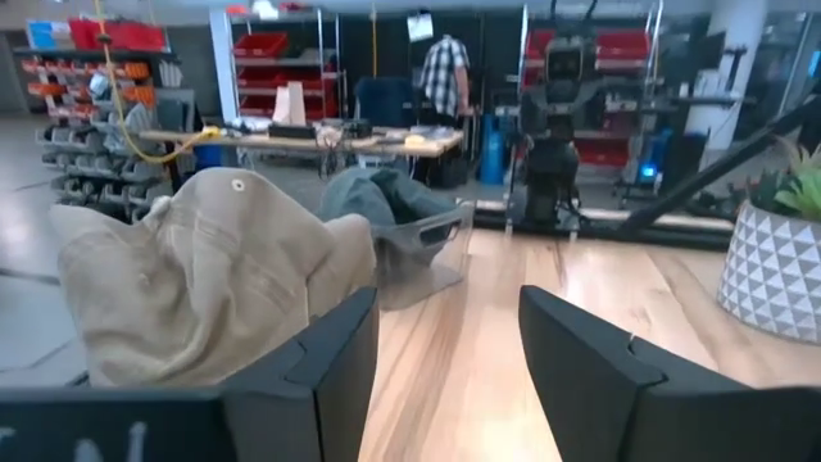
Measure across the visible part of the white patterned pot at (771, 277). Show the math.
Actual span ≈ 12.4 cm
Opposite edges: (766, 330), (793, 219)
Apparent span = √((793 − 766)² + (330 − 219)²) = 114 px
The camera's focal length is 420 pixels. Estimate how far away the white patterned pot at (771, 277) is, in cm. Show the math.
Depth = focal length × actual span ÷ apparent span = 420 × 12.4 ÷ 114 = 45.7 cm
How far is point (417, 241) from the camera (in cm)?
47.5
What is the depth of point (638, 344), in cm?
7.1
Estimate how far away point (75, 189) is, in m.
2.909
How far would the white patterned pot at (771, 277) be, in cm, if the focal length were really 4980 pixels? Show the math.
Depth = focal length × actual span ÷ apparent span = 4980 × 12.4 ÷ 114 = 541.7 cm
